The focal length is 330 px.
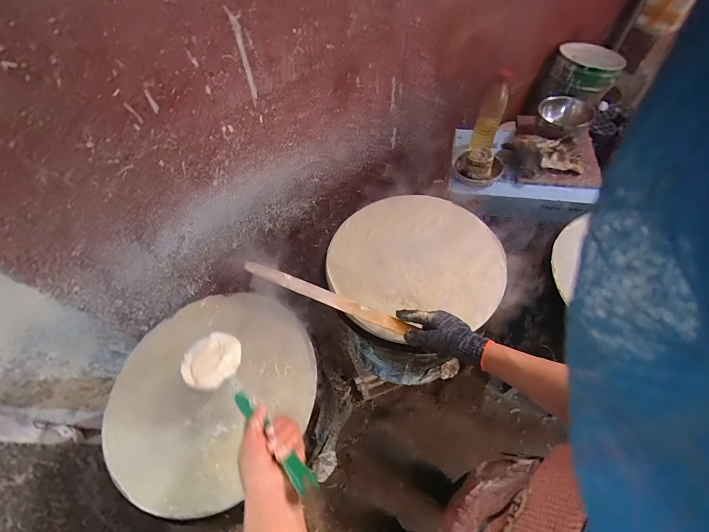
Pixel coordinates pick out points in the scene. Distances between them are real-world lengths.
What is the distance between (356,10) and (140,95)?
561mm

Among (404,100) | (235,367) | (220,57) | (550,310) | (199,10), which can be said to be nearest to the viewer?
(235,367)

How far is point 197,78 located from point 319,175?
47.6 centimetres

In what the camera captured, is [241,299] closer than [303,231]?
Yes

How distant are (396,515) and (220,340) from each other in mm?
991

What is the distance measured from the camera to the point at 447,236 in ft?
2.458

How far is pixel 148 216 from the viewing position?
76.3 cm

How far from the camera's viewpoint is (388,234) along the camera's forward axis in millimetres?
752

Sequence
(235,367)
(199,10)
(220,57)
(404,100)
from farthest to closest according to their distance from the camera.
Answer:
(404,100) → (220,57) → (199,10) → (235,367)

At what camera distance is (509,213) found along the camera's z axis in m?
0.917

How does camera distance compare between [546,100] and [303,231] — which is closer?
[546,100]

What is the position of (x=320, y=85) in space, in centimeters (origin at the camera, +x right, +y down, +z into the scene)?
(-9.0, -48.2, 86.7)

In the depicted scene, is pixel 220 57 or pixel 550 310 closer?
pixel 220 57

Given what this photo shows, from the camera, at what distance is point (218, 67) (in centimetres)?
66.7

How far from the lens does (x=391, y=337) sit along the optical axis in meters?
0.623

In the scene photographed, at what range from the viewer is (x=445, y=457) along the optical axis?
1206 millimetres

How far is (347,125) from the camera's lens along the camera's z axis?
1.030 m

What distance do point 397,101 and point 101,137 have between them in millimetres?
875

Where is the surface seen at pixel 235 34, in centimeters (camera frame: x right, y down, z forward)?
(-23.8, -46.2, 65.0)

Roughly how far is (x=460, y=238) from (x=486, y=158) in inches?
10.52

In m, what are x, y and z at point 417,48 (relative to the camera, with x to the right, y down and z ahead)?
(0.196, -0.671, 1.004)

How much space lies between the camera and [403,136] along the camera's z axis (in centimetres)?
129.2

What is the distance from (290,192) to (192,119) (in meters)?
0.381
